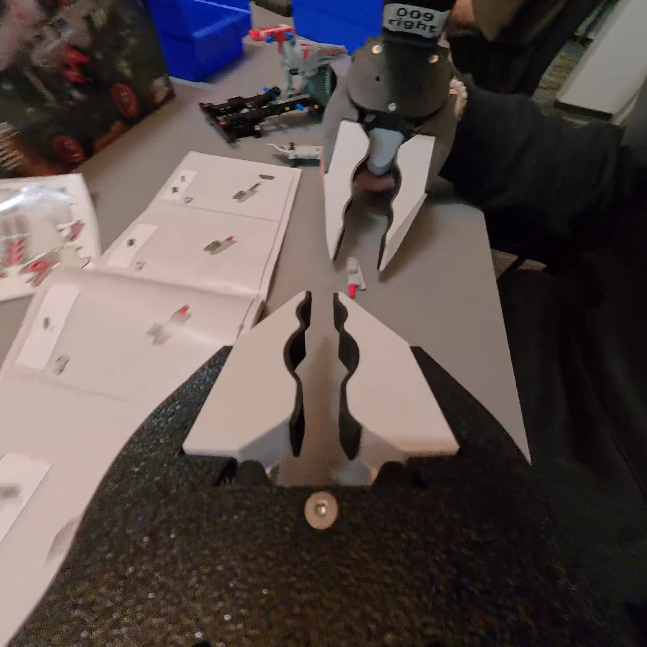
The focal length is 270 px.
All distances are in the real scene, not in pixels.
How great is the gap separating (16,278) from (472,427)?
11.47 inches

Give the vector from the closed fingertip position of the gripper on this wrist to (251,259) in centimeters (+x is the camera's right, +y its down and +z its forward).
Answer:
(-6.0, -3.9, 7.3)

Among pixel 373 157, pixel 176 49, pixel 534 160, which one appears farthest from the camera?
pixel 176 49

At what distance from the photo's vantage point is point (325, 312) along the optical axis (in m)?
0.21

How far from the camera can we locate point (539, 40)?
32.84 inches

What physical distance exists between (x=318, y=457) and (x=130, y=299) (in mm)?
151

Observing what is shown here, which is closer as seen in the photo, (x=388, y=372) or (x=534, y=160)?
(x=388, y=372)

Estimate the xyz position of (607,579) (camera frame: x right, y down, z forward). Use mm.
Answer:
(150, 135, 143)

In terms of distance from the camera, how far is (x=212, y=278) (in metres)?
0.21

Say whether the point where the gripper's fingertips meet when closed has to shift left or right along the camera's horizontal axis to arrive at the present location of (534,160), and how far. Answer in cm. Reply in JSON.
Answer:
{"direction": "right", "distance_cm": 20.4}

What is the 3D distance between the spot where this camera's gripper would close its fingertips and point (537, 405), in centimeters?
17.8

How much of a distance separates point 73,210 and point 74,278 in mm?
108

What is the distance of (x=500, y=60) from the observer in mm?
841

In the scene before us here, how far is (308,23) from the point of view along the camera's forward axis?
61.3 cm

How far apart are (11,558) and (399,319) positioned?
0.24m

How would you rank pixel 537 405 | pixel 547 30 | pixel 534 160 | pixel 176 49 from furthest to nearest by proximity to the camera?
pixel 547 30 → pixel 176 49 → pixel 534 160 → pixel 537 405

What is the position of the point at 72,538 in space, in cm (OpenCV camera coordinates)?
(-11.3, 9.7, 12.2)

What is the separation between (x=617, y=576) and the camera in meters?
0.14

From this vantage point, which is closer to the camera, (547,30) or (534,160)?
(534,160)

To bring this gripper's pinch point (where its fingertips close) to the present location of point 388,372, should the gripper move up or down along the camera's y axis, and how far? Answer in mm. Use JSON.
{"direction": "down", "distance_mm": 30}

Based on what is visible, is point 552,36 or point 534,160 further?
point 552,36

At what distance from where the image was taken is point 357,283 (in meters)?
0.23

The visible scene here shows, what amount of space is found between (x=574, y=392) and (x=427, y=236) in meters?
0.18

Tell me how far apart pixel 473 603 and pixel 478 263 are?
27.6 cm

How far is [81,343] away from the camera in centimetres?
15.9

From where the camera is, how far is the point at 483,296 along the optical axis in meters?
0.24

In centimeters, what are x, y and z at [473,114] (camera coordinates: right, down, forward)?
(14.0, -19.4, 25.2)
